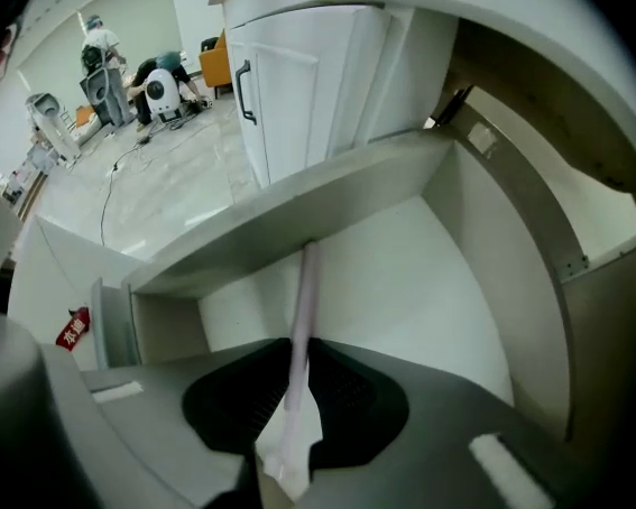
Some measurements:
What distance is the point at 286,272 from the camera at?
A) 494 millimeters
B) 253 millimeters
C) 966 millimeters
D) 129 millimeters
D
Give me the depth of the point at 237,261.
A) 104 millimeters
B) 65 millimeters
A
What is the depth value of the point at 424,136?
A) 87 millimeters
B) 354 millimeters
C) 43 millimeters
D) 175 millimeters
A
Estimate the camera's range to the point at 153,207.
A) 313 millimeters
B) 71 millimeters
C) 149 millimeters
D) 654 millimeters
D
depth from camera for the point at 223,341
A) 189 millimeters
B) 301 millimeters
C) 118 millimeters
C
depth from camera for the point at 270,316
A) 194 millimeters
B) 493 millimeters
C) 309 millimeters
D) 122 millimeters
D
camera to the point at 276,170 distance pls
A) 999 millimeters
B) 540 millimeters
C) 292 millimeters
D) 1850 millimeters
C
